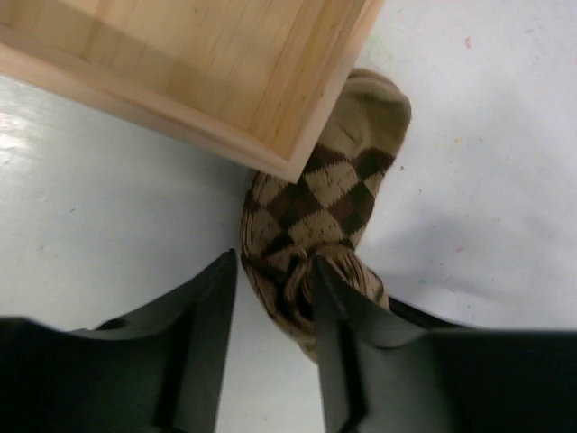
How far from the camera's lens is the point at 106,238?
0.157 m

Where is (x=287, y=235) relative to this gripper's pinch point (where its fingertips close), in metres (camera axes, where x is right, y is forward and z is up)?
(0.006, 0.029, 0.009)

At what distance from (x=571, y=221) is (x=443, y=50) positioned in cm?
24.9

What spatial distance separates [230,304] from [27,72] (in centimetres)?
9.1

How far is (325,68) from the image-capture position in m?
0.120

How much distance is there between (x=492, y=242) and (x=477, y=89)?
136 mm

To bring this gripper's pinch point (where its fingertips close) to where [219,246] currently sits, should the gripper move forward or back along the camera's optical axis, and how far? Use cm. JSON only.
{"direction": "forward", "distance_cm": 3.4}

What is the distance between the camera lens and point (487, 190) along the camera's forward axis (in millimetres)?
256

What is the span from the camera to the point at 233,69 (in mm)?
146

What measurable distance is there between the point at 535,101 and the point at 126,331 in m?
0.281

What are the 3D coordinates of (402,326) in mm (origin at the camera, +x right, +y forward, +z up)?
(26, 78, -24)

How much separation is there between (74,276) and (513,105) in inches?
10.80

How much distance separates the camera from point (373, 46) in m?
0.171

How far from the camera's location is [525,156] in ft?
0.845

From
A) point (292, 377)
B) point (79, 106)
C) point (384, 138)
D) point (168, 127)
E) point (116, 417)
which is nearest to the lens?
point (116, 417)

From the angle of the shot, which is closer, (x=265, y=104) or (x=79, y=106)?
(x=79, y=106)

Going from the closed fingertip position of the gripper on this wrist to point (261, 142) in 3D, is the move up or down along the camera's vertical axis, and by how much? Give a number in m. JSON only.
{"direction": "up", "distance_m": 0.049}

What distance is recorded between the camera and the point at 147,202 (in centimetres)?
15.8

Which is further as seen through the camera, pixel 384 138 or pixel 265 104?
pixel 384 138

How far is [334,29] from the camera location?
0.401 ft

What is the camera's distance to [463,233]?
266 mm

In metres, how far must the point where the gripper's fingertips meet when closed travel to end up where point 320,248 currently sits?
0.043

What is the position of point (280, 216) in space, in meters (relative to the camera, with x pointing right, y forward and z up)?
(-0.003, 0.174, 0.001)

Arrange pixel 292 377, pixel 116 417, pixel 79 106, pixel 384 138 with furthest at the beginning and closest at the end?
pixel 292 377 > pixel 384 138 > pixel 79 106 > pixel 116 417

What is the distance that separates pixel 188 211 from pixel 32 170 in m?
0.063

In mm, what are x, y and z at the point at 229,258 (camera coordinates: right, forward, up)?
(-22, 134, -15)

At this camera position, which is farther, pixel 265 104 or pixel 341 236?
pixel 341 236
